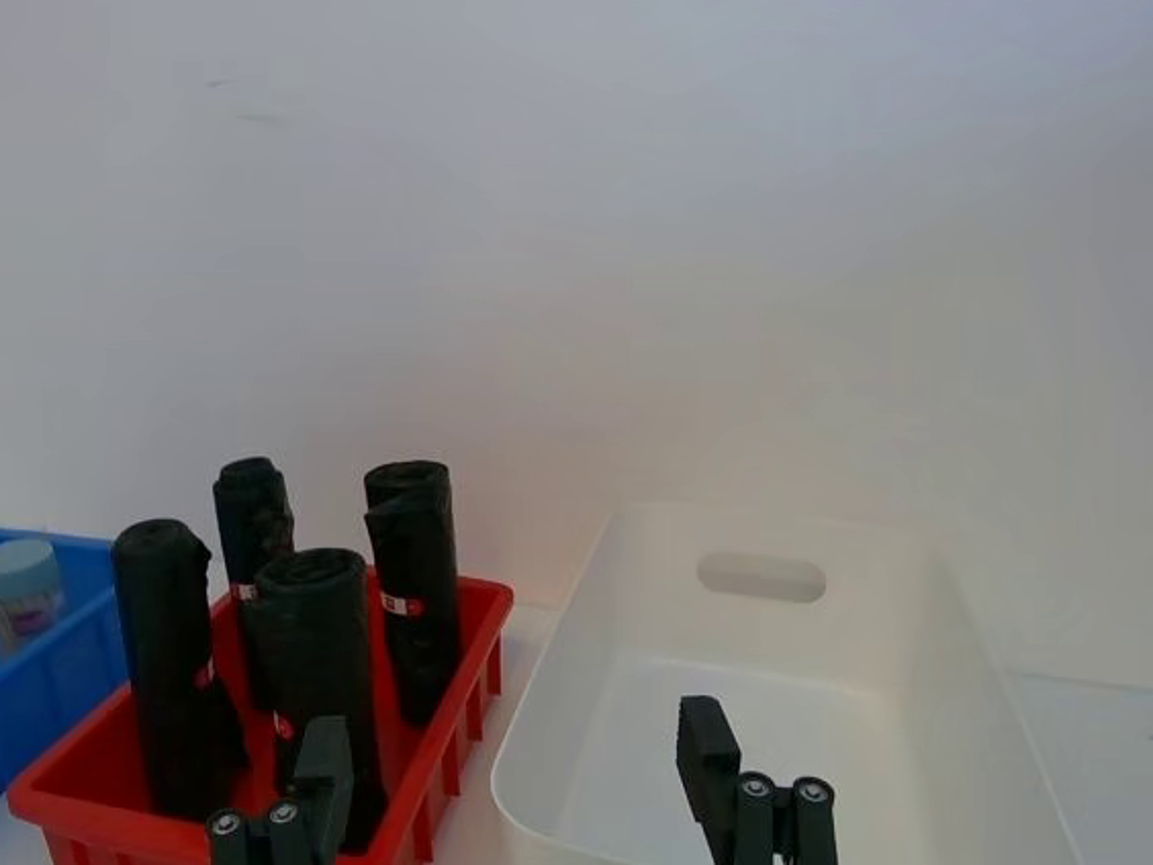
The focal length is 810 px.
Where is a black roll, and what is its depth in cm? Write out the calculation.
Position in the image: (193, 741)
Edges: (132, 678), (212, 663)
Size in pixels = √((212 - 132)² + (678 - 663)²) = 81 px
Actual size ≈ 3.6 cm
Depth = focal length × actual size / size in pixels = 810 × 3.6 / 81 = 36.0 cm
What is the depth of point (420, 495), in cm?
42.7
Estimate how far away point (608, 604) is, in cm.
50.5
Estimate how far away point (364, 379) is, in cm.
59.1
